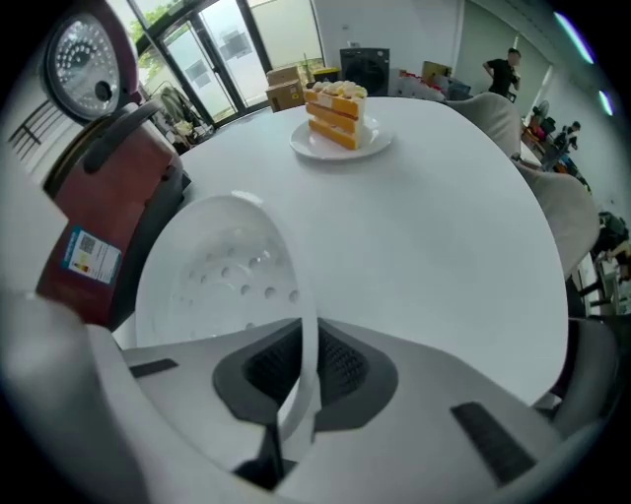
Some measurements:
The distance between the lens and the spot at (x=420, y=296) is 10 cm.
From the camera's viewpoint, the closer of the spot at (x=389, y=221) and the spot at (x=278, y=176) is the spot at (x=389, y=221).
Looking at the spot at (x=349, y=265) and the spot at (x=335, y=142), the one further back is the spot at (x=335, y=142).
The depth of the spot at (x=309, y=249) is 13 cm.
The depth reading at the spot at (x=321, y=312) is 11 cm.
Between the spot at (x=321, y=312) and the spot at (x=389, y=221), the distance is 10 cm.
